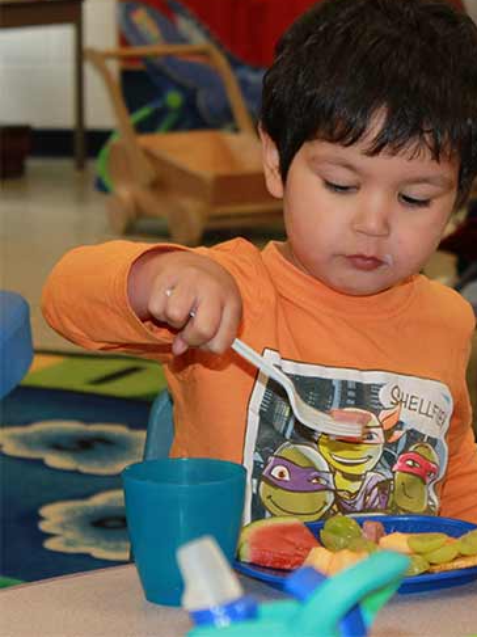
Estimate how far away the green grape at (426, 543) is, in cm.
126.7
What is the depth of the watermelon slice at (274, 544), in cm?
127.3
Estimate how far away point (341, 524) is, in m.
1.283
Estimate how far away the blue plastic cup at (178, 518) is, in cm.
121.9
